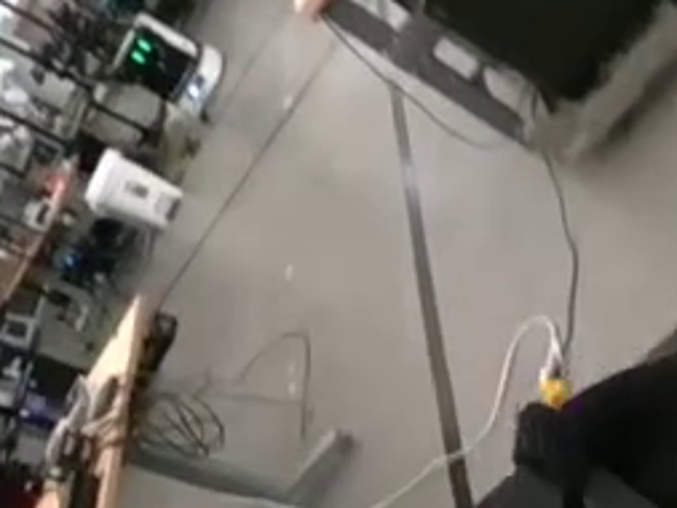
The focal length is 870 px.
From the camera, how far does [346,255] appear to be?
3603 mm

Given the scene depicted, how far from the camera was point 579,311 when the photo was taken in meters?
2.12

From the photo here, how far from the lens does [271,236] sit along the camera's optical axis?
4559 mm

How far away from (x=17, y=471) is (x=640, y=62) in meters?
3.23

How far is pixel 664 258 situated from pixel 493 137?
111.5 cm

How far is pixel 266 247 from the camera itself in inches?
178.72

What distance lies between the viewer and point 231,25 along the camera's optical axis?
20.080 ft

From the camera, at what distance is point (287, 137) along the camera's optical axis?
503.4 centimetres

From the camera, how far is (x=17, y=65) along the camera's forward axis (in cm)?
559.6

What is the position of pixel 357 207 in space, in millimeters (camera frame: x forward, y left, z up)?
(3743, -93, 190)

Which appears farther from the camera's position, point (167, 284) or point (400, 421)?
point (167, 284)

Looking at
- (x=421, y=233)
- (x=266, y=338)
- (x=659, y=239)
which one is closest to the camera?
(x=659, y=239)

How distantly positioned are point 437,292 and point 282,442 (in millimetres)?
929

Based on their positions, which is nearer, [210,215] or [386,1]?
[386,1]

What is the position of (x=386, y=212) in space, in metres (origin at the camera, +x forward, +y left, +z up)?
(3.464, -0.200, 0.157)

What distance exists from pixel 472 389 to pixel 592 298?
475mm

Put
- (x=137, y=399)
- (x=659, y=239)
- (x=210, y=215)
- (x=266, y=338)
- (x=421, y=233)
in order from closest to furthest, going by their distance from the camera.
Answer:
(x=659, y=239), (x=137, y=399), (x=421, y=233), (x=266, y=338), (x=210, y=215)

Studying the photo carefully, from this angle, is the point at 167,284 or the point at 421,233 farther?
the point at 167,284

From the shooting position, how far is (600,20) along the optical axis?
86.34 inches

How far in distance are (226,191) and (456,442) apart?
3.42 meters

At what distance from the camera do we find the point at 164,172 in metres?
6.07

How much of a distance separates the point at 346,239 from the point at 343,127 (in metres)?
0.84

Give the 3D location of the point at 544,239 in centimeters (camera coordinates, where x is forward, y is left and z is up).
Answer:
(240.3, -58.2, 4.2)
